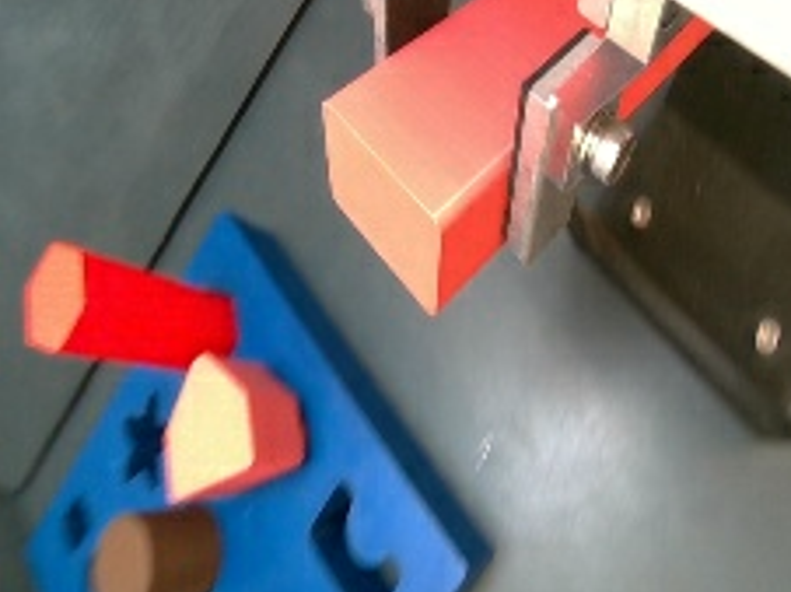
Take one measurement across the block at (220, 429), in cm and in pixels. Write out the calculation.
Physical size ≈ 6.6 cm
Opposite edges: (169, 429), (302, 429)
Size in the image = 302 − 169 = 133 px
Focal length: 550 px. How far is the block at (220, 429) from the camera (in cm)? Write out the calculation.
Distance from the camera = focal length × physical size ÷ size in the image = 550 × 6.6 ÷ 133 = 27.3 cm
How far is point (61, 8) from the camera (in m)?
0.375
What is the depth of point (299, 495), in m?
0.302
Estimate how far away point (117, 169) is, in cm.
41.1
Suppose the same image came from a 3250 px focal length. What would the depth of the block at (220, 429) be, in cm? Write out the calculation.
Distance from the camera = focal length × physical size ÷ size in the image = 3250 × 6.6 ÷ 133 = 161.3 cm
